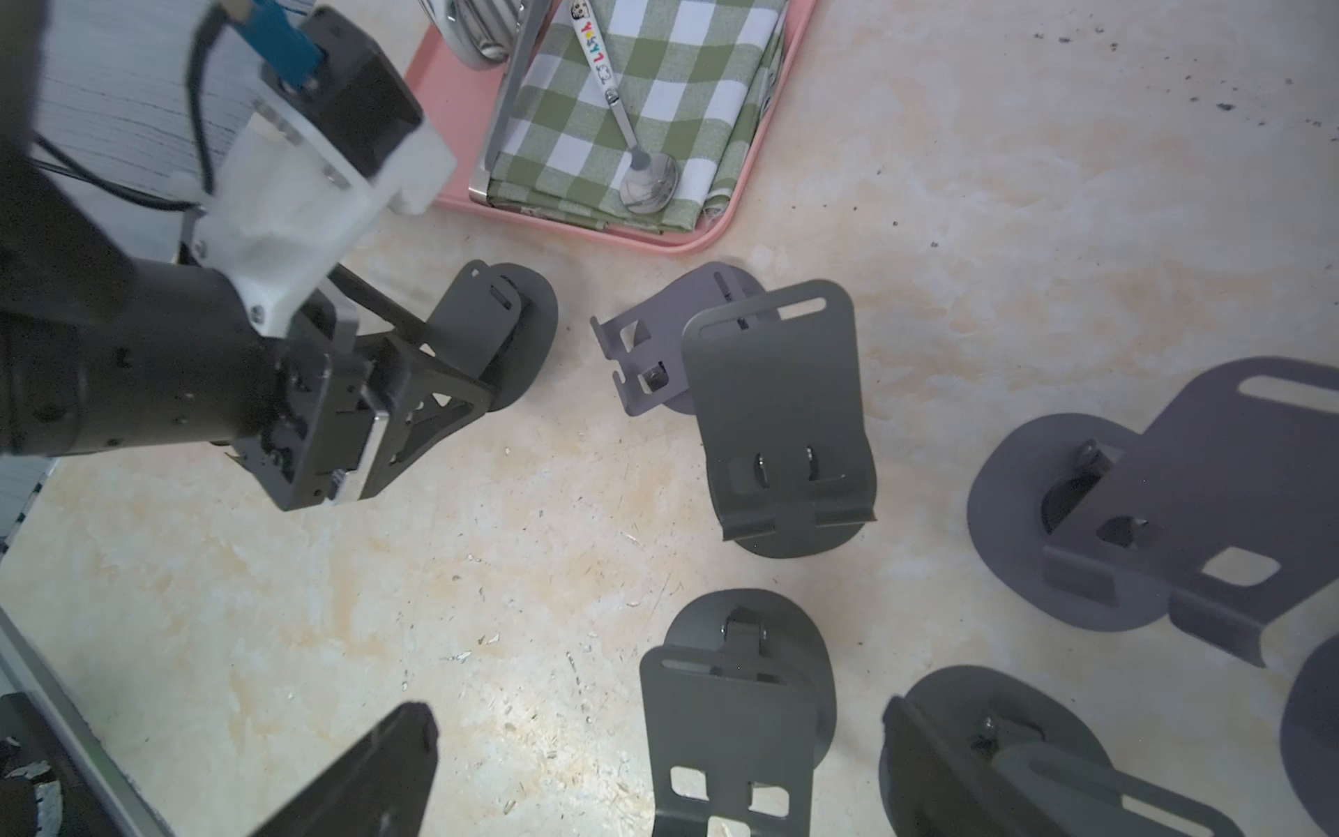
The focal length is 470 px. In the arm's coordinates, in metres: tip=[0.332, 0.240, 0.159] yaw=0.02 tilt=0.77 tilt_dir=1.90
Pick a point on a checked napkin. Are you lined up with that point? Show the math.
Checked napkin: at (694, 54)
Going straight down, the gripper lands at: (718, 661)
Error right in the image ≈ -0.018 m
Error up in the image ≈ 0.325 m
Image right, in the arm's axes = (cos(yaw), sin(yaw)) = (cos(0.02), sin(0.02)) = (1.000, 0.020)
Image up, in the arm's axes = (-sin(yaw), cos(yaw)) = (-0.020, 1.000)
Move = error right × image right + error up × image up = -0.018 × (1.000, 0.020) + 0.325 × (-0.020, 1.000) = (-0.025, 0.325) m
Goal = tip + move = (0.332, 0.240) + (-0.025, 0.325) = (0.307, 0.565) m
Length of the move = √((-0.025)² + 0.325²) = 0.326 m
Lined up (within 0.02 m)? 0.326 ≥ 0.02, so no
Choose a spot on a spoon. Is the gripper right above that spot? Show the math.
Spoon: at (648, 184)
Going straight down, the gripper lands at: (718, 661)
Error right in the image ≈ -0.046 m
Error up in the image ≈ 0.235 m
Image right, in the arm's axes = (cos(yaw), sin(yaw)) = (cos(0.02), sin(0.02)) = (1.000, 0.020)
Image up, in the arm's axes = (-sin(yaw), cos(yaw)) = (-0.020, 1.000)
Move = error right × image right + error up × image up = -0.046 × (1.000, 0.020) + 0.235 × (-0.020, 1.000) = (-0.051, 0.234) m
Goal = tip + move = (0.332, 0.240) + (-0.051, 0.234) = (0.281, 0.474) m
Length of the move = √((-0.051)² + 0.234²) = 0.239 m
Lined up (within 0.02 m)? 0.239 ≥ 0.02, so no
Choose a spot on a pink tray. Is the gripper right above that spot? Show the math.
Pink tray: at (457, 91)
Going straight down, the gripper lands at: (718, 661)
Error right in the image ≈ -0.212 m
Error up in the image ≈ 0.370 m
Image right, in the arm's axes = (cos(yaw), sin(yaw)) = (cos(0.02), sin(0.02)) = (1.000, 0.020)
Image up, in the arm's axes = (-sin(yaw), cos(yaw)) = (-0.020, 1.000)
Move = error right × image right + error up × image up = -0.212 × (1.000, 0.020) + 0.370 × (-0.020, 1.000) = (-0.219, 0.366) m
Goal = tip + move = (0.332, 0.240) + (-0.219, 0.366) = (0.113, 0.606) m
Length of the move = √((-0.219)² + 0.366²) = 0.427 m
Lined up (within 0.02 m)? 0.427 ≥ 0.02, so no
